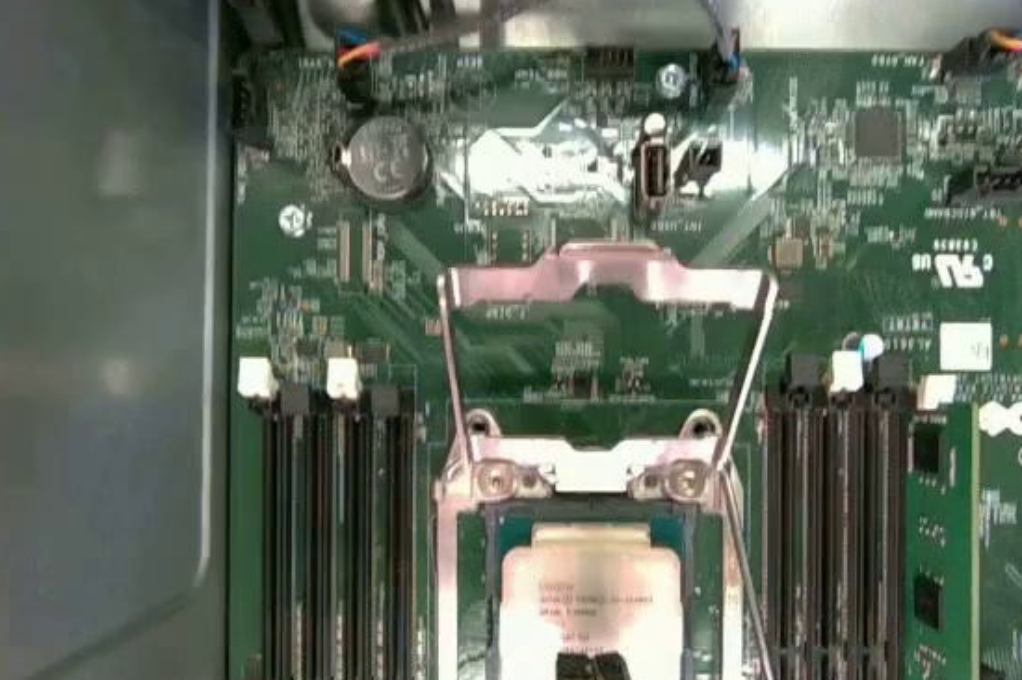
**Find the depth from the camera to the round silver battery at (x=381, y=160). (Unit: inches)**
7.1 in

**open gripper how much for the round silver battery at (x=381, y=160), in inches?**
0.9 in

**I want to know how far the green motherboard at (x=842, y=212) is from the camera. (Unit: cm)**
18.5 cm

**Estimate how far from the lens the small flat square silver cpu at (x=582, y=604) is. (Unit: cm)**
17.6 cm

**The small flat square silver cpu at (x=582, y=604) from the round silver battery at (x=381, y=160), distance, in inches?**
4.7 in

